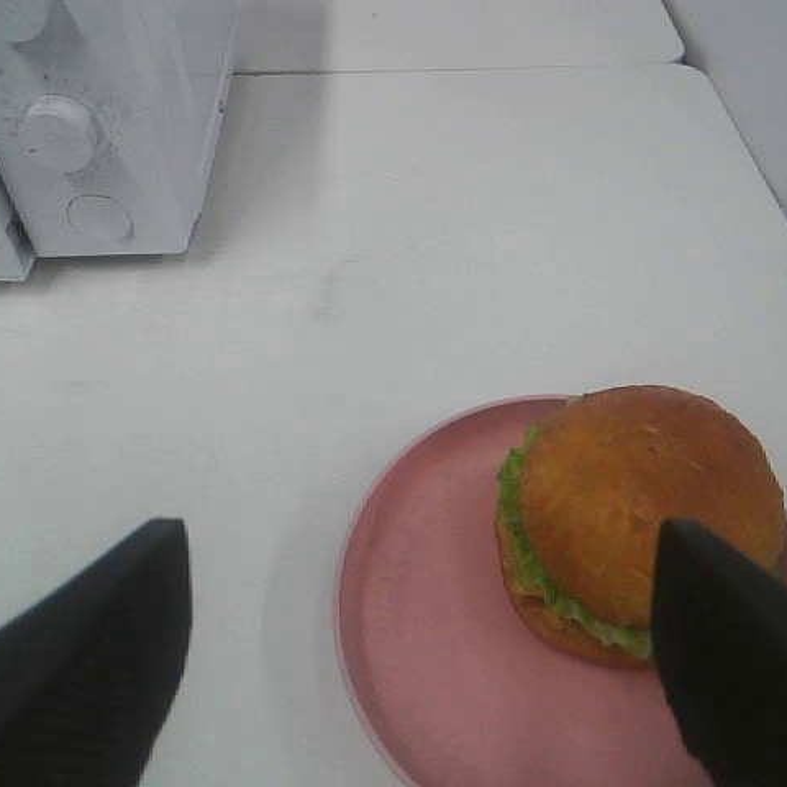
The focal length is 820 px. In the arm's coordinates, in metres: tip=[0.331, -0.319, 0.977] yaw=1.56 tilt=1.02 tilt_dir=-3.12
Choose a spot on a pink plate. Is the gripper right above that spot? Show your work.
Pink plate: pixel (425, 623)
Going straight down, the gripper lands: below the picture
Gap right in the picture ≈ -0.008 m
Gap up in the picture ≈ 0.082 m
Picture right, in the arm's axes = (cos(yaw), sin(yaw)) = (cos(1.56), sin(1.56)) = (0.011, 1.000)
Picture up, in the arm's axes = (-sin(yaw), cos(yaw)) = (-1.000, 0.011)
Move = gap right × picture right + gap up × picture up = -0.008 × (0.011, 1.000) + 0.082 × (-1.000, 0.011) = (-0.082, -0.007) m
Goal = tip + move = (0.331, -0.319) + (-0.082, -0.007) = (0.249, -0.326) m
Length of the move = √((-0.082)² + (-0.007)²) = 0.082 m
Lined up (within 0.02 m)? 0.082 ≥ 0.02, so no
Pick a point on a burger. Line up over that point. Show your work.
Burger: pixel (638, 500)
Going straight down, the gripper lands: below the picture
Gap right in the picture ≈ 0.071 m
Gap up in the picture ≈ 0.091 m
Picture right, in the arm's axes = (cos(yaw), sin(yaw)) = (cos(1.56), sin(1.56)) = (0.011, 1.000)
Picture up, in the arm's axes = (-sin(yaw), cos(yaw)) = (-1.000, 0.011)
Move = gap right × picture right + gap up × picture up = 0.071 × (0.011, 1.000) + 0.091 × (-1.000, 0.011) = (-0.090, 0.072) m
Goal = tip + move = (0.331, -0.319) + (-0.090, 0.072) = (0.241, -0.247) m
Length of the move = √((-0.090)² + 0.072²) = 0.115 m
Already lined up (within 0.02 m)? 0.115 ≥ 0.02, so no
